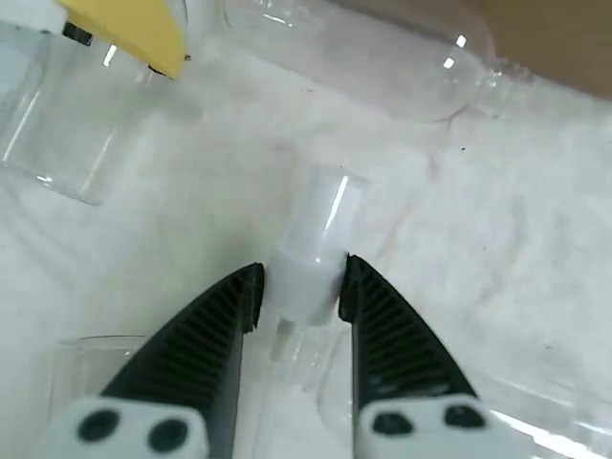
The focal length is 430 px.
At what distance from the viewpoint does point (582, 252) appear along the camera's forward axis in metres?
0.158

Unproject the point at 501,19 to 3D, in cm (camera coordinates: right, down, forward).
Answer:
(6.6, -7.5, 15.4)

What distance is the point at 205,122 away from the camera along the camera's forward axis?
18.1cm

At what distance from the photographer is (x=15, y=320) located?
0.553ft

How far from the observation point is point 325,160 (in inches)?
6.81

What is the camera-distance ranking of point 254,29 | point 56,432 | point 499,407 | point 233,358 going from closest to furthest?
1. point 56,432
2. point 233,358
3. point 499,407
4. point 254,29

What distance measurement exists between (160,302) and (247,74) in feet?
0.331

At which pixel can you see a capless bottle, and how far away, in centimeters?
(382, 67), 17.9 centimeters

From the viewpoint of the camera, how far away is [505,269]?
0.522 feet

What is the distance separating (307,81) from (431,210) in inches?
2.93

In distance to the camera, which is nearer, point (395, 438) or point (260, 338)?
point (395, 438)

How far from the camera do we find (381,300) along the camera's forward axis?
118 mm

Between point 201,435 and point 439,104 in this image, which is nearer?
point 201,435

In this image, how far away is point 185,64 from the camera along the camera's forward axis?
18.7 cm

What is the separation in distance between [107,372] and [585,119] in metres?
0.207

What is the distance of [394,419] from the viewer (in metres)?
0.079

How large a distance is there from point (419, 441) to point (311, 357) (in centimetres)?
8.6

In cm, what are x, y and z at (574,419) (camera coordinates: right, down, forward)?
(8.8, 6.5, 14.7)
